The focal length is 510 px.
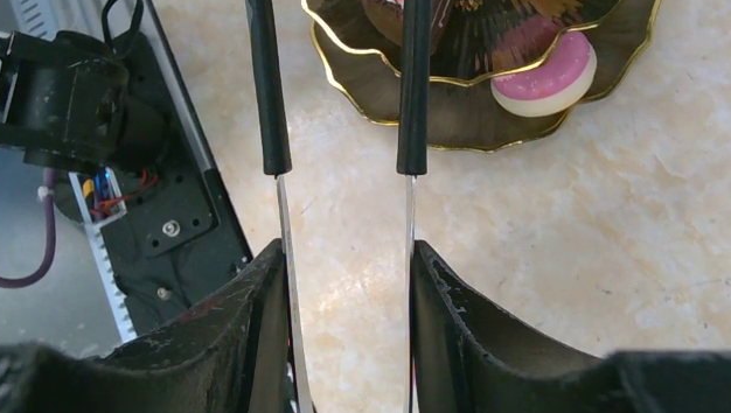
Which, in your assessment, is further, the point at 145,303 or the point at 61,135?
the point at 145,303

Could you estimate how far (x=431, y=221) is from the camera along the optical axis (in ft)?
1.260

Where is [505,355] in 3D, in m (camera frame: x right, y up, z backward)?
(0.020, -0.021, -0.072)

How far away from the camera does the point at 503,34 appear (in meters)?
0.264

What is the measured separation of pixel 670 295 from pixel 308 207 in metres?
0.268

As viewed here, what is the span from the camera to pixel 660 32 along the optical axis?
14.09 inches

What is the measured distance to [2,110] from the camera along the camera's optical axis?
29.2 cm

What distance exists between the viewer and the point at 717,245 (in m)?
0.341

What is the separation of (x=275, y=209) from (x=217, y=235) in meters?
0.052

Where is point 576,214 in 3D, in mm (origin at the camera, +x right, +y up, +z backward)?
(151, -5, -362)

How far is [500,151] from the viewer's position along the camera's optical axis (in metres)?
0.377

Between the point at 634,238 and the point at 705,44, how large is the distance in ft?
0.486

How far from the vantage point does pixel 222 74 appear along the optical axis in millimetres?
431

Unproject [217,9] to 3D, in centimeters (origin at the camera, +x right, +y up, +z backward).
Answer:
(-13.1, 17.4, -43.7)

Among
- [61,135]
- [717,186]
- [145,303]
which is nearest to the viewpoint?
[61,135]

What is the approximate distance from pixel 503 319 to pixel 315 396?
0.333 metres

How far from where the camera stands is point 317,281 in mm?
399

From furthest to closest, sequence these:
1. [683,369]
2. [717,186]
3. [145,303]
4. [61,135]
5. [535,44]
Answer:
[145,303] → [717,186] → [61,135] → [535,44] → [683,369]

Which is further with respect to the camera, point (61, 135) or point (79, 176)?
point (79, 176)

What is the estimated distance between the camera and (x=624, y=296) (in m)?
0.352

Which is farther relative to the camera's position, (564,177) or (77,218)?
(77,218)

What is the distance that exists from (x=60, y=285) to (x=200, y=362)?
45.5 centimetres

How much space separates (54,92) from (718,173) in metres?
0.436
